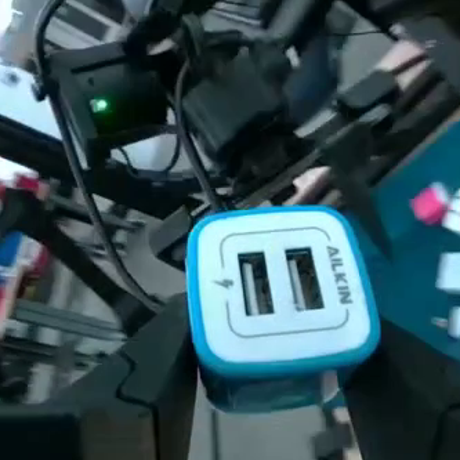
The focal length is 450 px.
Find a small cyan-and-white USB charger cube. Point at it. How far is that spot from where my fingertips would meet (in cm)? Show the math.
Where the fingertips would meet: at (270, 316), depth ≈ 10.9 cm
Small cyan-and-white USB charger cube: at (279, 294), depth ≈ 8.0 cm
Ahead = object depth - fingertip depth = 8.0 - 10.9 = -2.9 cm
Right of the fingertips ≈ -0.1 cm
Down from the fingertips ≈ -0.9 cm
Total distance = √(ahead² + right² + down²) = √((-2.9)² + (-0.1)² + (-0.9)²) = 3.0 cm
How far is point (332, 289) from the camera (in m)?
0.080
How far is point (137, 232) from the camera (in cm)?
428.7
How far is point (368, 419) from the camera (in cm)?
8.3
